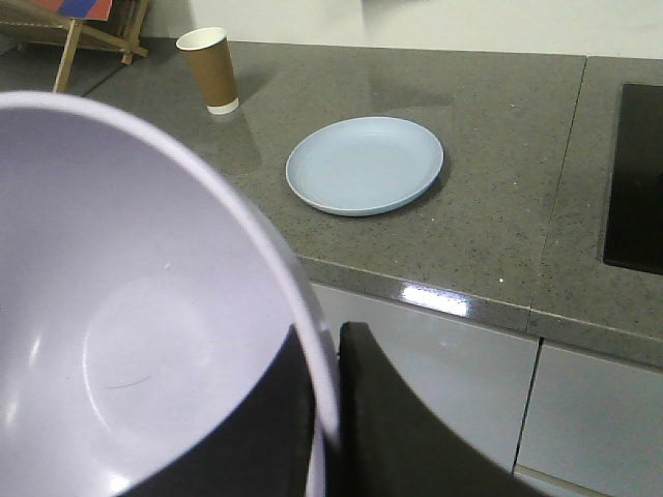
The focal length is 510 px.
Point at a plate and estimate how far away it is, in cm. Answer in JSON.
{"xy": [363, 166], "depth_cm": 75.8}
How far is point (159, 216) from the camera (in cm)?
14.4
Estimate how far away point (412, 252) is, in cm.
62.3
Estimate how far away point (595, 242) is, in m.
0.59
